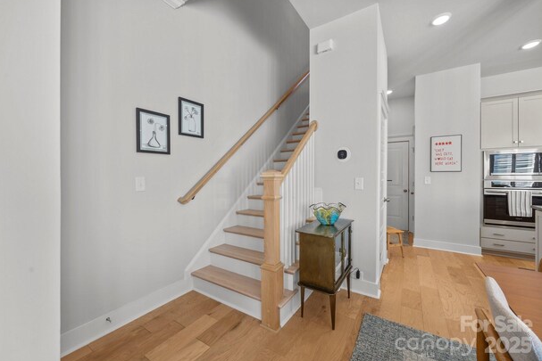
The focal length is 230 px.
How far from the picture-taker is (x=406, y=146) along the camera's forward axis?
4.78 m

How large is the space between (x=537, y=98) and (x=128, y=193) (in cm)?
529

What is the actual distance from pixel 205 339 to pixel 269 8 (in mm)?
4384

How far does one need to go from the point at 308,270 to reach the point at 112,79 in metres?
2.16

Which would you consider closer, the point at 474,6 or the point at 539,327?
the point at 539,327

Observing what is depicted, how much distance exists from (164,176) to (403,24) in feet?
9.68

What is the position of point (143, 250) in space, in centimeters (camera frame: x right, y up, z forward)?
(-112, -61, 200)

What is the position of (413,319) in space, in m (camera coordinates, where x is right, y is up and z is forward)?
(1.19, -1.16, 1.96)

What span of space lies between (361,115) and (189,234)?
2140mm

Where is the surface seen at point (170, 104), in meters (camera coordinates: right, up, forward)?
(-0.95, 0.72, 2.15)

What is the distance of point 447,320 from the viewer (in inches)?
76.5

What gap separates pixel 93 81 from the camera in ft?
5.44

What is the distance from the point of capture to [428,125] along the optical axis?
151 inches

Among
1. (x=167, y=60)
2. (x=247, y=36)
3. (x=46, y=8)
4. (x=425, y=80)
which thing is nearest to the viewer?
(x=46, y=8)

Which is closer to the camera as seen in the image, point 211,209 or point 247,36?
point 211,209

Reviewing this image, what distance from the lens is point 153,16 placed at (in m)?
1.99

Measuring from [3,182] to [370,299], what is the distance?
274 centimetres

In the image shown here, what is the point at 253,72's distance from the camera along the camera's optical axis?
3202mm

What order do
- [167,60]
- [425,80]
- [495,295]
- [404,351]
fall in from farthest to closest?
1. [425,80]
2. [167,60]
3. [404,351]
4. [495,295]

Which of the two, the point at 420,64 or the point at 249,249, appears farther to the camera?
the point at 420,64

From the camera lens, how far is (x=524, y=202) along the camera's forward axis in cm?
323

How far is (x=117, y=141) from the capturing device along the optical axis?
1799 millimetres

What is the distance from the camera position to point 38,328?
1.01 m
